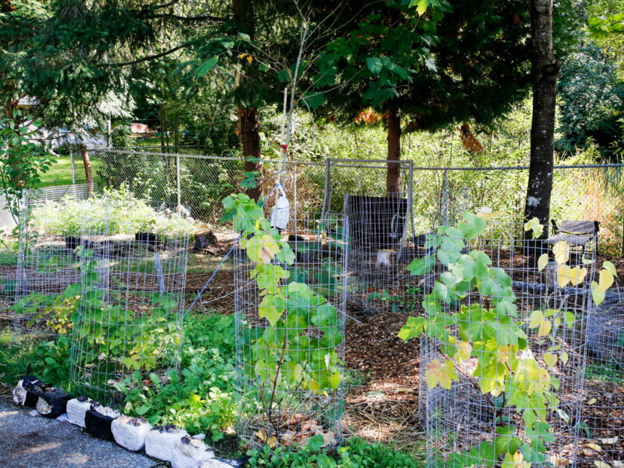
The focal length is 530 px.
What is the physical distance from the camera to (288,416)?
3116 millimetres

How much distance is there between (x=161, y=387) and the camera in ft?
12.0

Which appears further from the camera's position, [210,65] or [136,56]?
[136,56]

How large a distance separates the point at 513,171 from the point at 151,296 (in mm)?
8079

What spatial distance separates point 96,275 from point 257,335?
143cm

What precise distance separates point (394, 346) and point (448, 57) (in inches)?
168

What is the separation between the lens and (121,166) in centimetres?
1140

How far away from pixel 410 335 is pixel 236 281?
1275 mm

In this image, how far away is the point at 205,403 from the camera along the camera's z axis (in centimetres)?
343

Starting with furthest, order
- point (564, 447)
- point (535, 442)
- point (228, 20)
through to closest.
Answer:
point (228, 20) → point (564, 447) → point (535, 442)

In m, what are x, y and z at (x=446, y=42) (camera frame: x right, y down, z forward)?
(1.70, -2.43, 6.64)

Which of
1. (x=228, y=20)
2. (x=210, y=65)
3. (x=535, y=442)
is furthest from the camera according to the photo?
(x=228, y=20)

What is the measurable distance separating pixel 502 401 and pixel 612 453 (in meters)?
0.89

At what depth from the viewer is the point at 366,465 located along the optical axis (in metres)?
2.81

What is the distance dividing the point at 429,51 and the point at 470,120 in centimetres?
192

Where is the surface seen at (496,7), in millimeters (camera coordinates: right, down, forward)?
(2357, -2891, 6685)

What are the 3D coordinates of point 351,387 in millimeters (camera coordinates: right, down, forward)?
(286, 1123, 3843)

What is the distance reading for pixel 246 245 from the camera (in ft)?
9.47

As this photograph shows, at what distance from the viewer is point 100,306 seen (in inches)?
148

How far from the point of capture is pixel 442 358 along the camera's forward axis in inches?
121

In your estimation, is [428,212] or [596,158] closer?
[428,212]

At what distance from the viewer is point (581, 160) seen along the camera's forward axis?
36.5 ft
